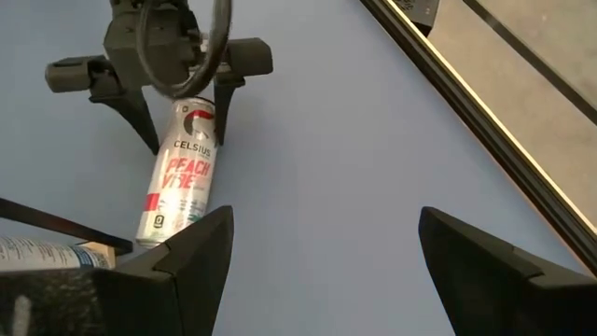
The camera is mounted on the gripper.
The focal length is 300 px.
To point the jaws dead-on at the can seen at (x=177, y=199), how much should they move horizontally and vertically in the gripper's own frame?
left 12.7 cm, down 7.0 cm
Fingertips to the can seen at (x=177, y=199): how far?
21.2 cm
